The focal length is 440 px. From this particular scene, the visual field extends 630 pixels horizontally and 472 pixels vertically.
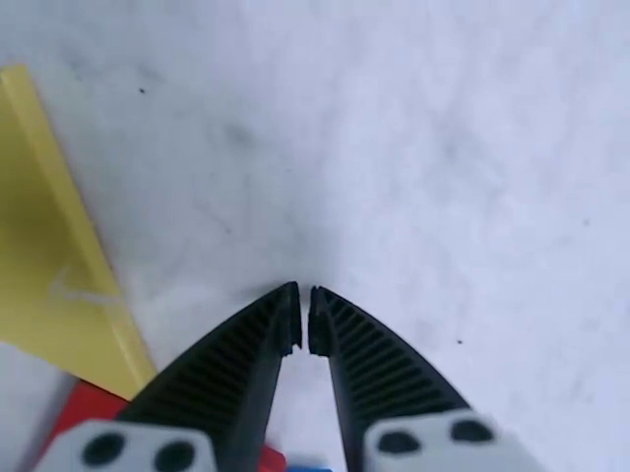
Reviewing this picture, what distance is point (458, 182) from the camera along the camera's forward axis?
0.110m

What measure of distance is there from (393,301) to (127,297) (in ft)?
0.246

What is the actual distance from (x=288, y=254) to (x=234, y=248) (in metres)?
0.015

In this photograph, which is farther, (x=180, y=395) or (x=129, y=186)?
(x=129, y=186)

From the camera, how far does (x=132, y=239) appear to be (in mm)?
119

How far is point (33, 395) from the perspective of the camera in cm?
14.1

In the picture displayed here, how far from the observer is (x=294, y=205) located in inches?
4.49

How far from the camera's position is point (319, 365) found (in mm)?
133

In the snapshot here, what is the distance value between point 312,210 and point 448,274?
41mm

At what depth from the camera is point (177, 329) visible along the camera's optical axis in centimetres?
13.0

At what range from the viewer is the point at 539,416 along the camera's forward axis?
0.137 metres

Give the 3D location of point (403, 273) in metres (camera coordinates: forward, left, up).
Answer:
(0.121, -0.021, -0.010)

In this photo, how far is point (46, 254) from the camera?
0.113 m

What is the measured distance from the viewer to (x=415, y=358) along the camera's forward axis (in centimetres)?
9.7

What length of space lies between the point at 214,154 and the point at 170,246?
1.13 inches

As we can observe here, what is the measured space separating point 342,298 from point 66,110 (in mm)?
82

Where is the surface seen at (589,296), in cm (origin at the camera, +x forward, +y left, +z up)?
(12.1, -7.2, -1.6)

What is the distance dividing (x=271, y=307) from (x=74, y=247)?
0.052 m

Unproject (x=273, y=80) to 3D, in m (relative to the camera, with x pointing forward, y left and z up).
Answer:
(0.103, 0.012, 0.036)

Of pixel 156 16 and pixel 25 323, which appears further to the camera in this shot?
pixel 25 323
